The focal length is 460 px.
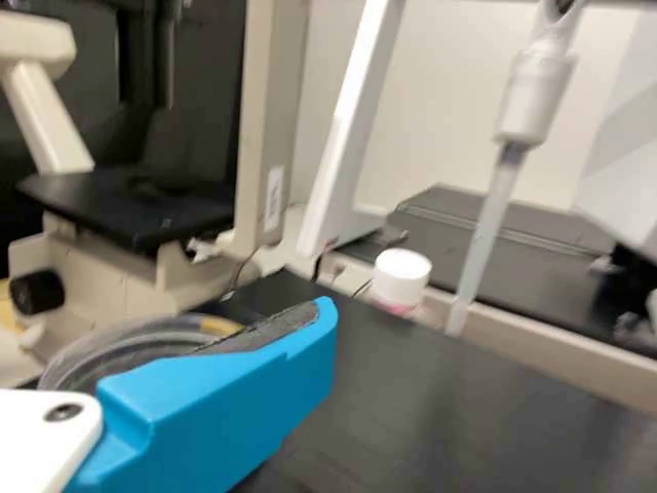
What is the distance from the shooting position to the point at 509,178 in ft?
0.878
